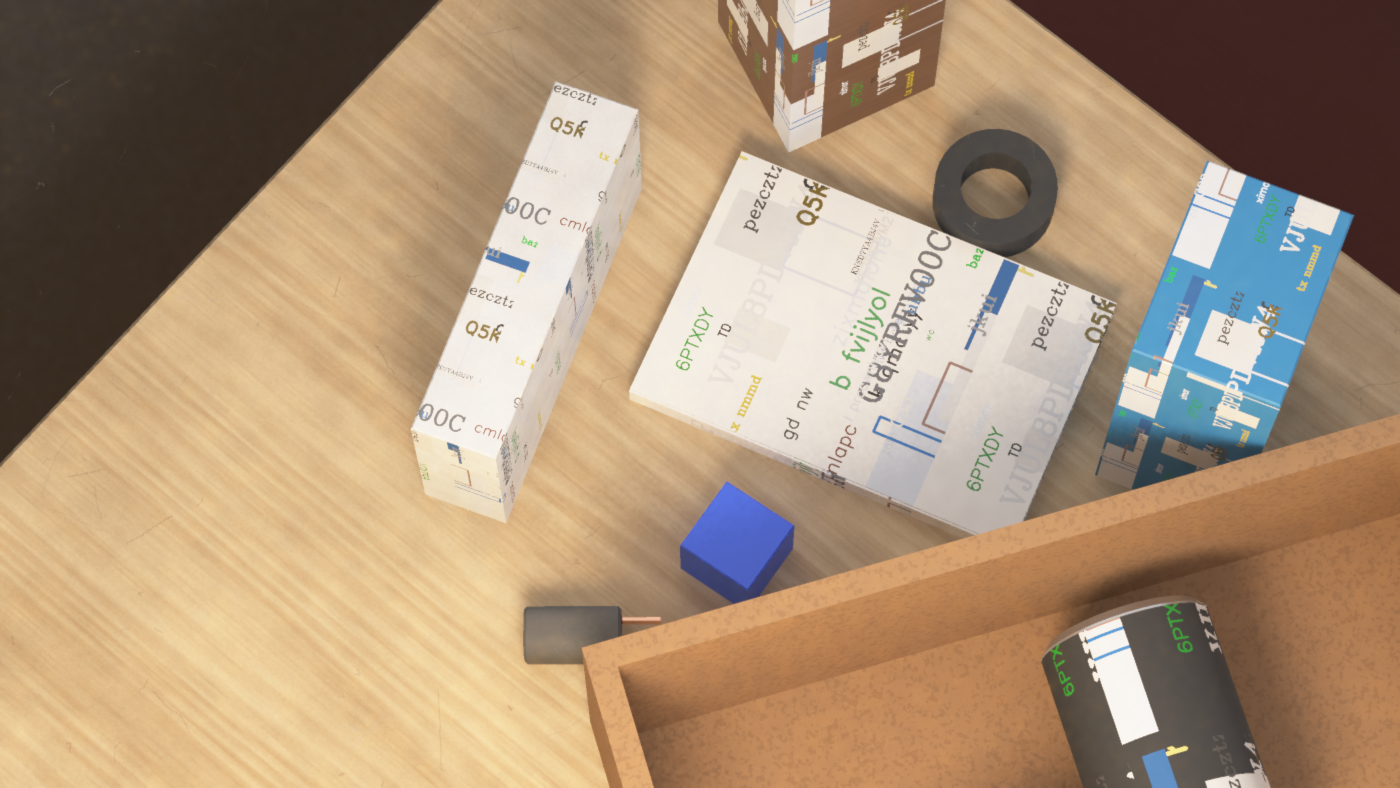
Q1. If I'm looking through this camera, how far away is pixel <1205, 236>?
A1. ~5.3 ft.

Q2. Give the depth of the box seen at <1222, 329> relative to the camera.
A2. ~5.3 ft.

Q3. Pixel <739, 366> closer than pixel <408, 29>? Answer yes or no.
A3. Yes.

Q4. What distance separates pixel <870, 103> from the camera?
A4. ~5.9 ft.

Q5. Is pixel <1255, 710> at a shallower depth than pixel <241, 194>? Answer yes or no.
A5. Yes.

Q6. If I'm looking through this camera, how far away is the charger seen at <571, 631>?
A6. ~5.6 ft.

